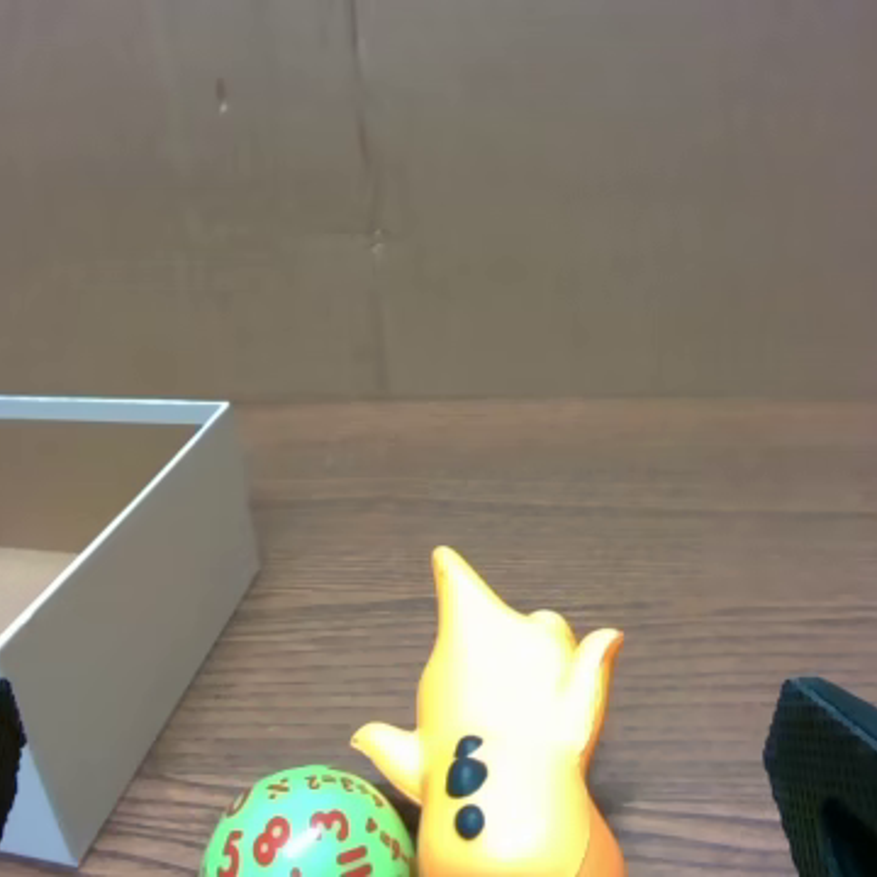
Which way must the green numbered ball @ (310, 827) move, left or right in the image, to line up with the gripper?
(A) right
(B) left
(A)
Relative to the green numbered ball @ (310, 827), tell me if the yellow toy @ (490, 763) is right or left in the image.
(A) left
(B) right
(B)
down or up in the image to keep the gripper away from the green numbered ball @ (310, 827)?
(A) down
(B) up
(B)
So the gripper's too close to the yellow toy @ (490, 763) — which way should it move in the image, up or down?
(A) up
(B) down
(A)
